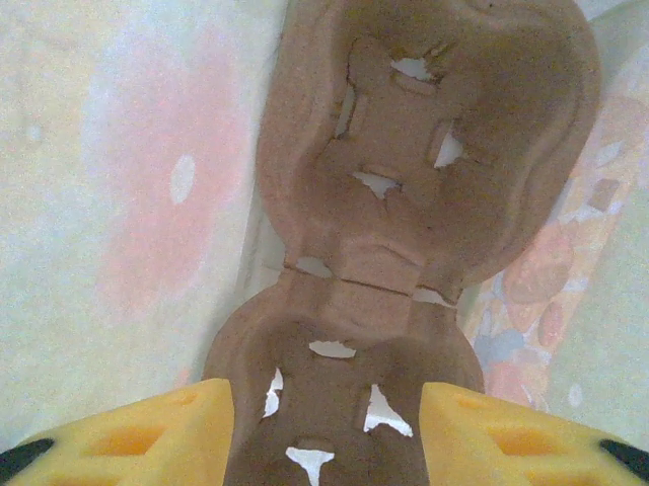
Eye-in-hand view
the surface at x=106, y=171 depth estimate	189 mm.
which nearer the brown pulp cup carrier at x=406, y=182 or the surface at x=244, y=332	The surface at x=244, y=332.
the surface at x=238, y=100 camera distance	174 mm.
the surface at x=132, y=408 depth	75 mm.
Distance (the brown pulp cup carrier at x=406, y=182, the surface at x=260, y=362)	98 mm.
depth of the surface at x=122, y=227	199 mm.
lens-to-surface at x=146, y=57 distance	171 mm.
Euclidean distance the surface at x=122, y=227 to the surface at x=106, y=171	28 mm.
